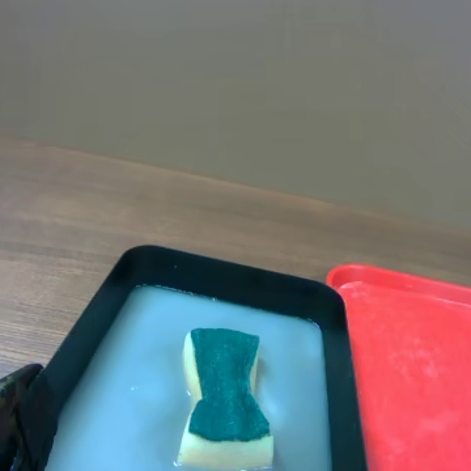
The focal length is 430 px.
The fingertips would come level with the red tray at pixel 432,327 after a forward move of 26.0 centimeters.
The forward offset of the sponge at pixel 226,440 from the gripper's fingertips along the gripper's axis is 9.0 centimeters.
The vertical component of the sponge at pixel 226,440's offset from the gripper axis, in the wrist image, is 13.2 centimeters down.
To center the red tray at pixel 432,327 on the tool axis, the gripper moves 16.2 centimeters right and 18.9 centimeters down.
